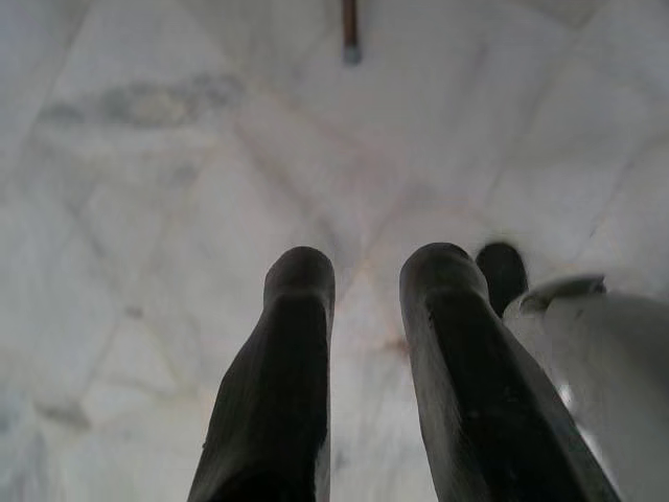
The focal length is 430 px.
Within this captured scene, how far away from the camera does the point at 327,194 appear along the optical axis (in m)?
0.63

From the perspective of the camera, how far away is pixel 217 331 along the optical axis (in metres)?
0.67

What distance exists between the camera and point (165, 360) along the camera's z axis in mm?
693

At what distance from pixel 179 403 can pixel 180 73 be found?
0.52m

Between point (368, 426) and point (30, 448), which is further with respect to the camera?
point (30, 448)

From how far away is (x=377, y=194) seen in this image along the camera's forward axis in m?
0.62

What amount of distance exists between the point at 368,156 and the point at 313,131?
9.0 cm

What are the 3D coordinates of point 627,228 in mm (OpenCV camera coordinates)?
(386, -27, 569)

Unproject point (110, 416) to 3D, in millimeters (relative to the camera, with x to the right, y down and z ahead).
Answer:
(-384, 284, 719)

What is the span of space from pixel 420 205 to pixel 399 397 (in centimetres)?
28.3

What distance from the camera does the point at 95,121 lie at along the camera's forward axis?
0.70 m

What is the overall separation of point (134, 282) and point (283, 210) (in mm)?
280

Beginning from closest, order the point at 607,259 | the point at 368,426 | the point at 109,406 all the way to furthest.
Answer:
1. the point at 607,259
2. the point at 368,426
3. the point at 109,406

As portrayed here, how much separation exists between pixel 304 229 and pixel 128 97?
1.182 feet

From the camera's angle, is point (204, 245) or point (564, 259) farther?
point (204, 245)

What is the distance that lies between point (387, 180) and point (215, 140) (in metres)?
0.27

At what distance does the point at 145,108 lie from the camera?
2.228ft

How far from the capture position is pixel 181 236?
2.221 feet

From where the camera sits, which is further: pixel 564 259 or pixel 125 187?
pixel 125 187

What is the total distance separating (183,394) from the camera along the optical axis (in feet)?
2.27

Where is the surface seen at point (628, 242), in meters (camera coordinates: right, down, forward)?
(0.387, -0.009, 0.570)

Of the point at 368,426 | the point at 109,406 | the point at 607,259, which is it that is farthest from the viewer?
the point at 109,406

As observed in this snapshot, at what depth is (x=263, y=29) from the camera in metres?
0.64
